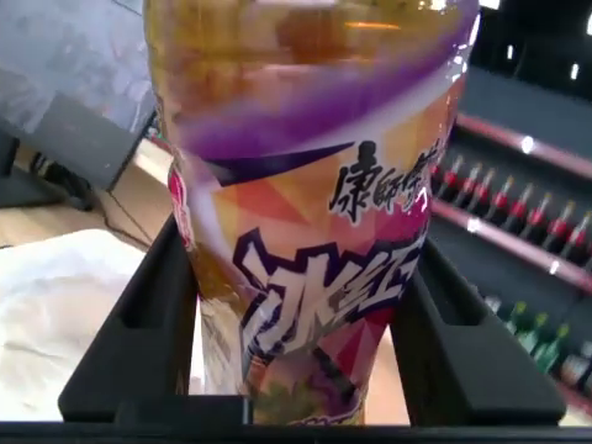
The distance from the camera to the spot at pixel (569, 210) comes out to 156.7 centimeters.
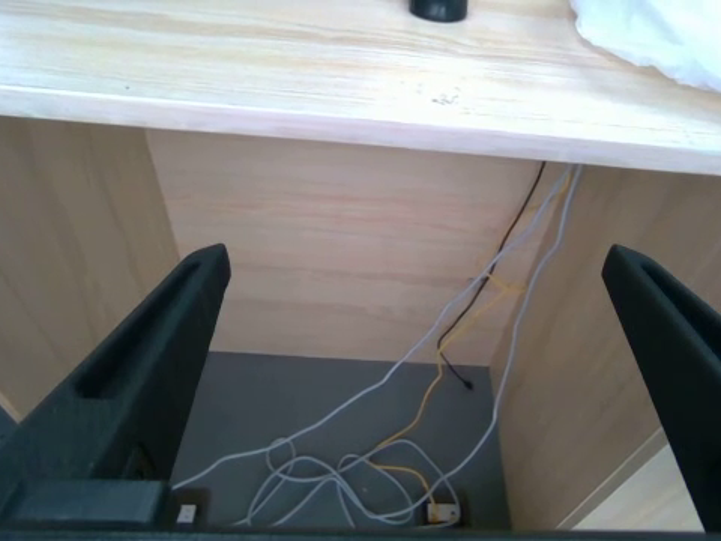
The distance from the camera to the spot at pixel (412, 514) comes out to 107.2 centimeters.
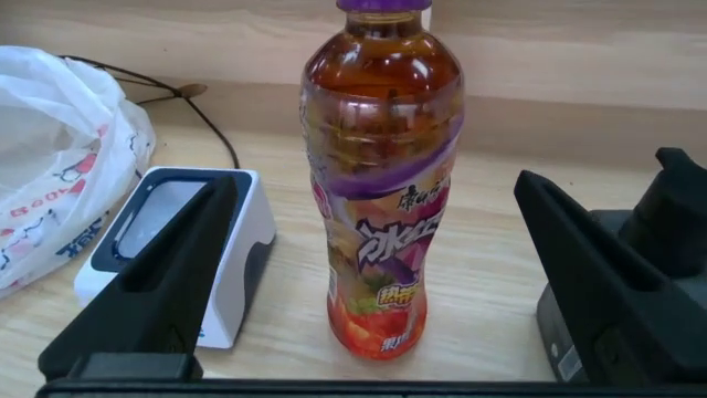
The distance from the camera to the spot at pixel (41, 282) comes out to 29.9 centimeters.
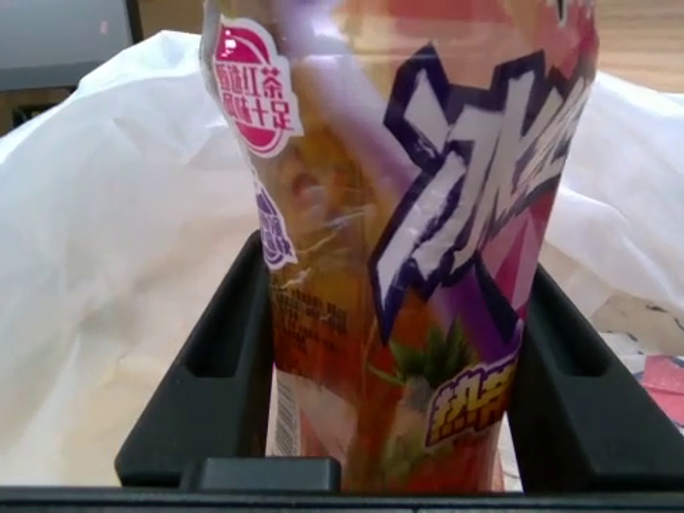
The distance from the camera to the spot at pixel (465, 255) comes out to 7.0 centimeters.
